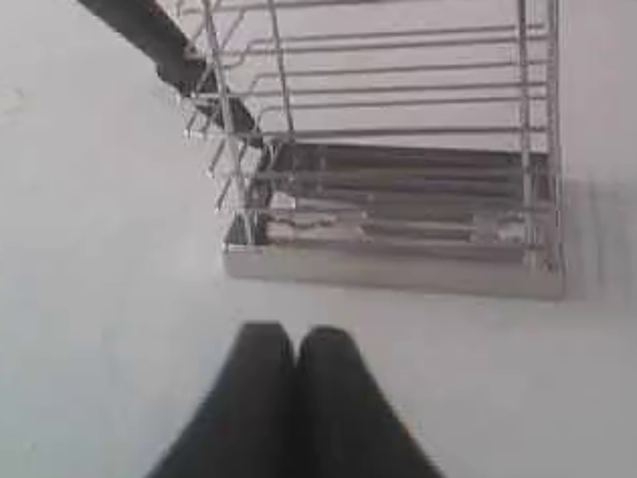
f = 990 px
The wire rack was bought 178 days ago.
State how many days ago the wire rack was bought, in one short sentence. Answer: The wire rack was bought 178 days ago.
Check: point (29, 373) nearer than 1000 mm to camera? Return a boolean. Answer: true
Need depth of the point at (118, 1) from the camera. (in millimetres) Answer: 367 mm
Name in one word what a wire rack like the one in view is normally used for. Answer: Storage
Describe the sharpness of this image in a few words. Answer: Soft and slightly blurry.
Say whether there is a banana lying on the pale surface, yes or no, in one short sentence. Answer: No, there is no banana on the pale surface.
depth from camera for point (387, 248)
(in millimetres) Answer: 447 mm
please estimate depth for point (144, 387)
(in millimetres) Answer: 396 mm
